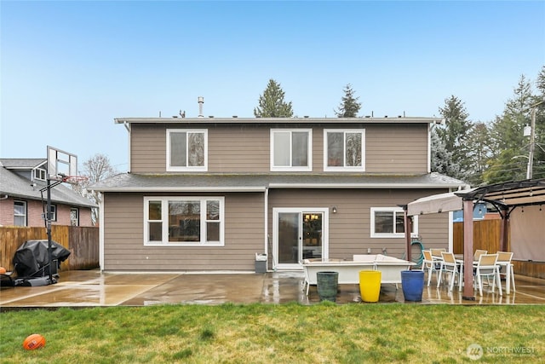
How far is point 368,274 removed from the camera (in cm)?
748

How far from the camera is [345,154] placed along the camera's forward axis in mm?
13336

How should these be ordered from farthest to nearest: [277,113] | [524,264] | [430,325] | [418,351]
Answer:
1. [277,113]
2. [524,264]
3. [430,325]
4. [418,351]

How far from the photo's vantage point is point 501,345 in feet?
16.9

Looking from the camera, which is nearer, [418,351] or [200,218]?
[418,351]

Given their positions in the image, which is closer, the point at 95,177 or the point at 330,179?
the point at 330,179

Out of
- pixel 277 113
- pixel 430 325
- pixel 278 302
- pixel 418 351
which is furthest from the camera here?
pixel 277 113

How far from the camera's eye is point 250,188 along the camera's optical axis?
38.1ft

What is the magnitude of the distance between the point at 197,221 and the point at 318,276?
5.71 m

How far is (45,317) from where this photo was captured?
21.4 ft

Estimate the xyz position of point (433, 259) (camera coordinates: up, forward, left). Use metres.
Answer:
(-2.09, 9.95, -4.35)

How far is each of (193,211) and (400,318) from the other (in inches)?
306

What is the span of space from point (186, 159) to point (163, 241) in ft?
10.1

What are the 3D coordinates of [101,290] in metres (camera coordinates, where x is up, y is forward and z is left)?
(-2.63, 9.00, 4.16)

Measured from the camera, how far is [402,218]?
487 inches

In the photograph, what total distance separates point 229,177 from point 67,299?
6355mm

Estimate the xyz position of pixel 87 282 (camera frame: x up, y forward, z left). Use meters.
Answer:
(-2.80, 10.29, 5.16)

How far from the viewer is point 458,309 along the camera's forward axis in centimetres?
685

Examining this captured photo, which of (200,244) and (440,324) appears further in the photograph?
(200,244)

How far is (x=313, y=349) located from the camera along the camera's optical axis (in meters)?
5.09

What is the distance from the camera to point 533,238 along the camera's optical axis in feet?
37.7

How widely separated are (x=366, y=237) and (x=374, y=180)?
1.94 metres

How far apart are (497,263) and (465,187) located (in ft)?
13.1
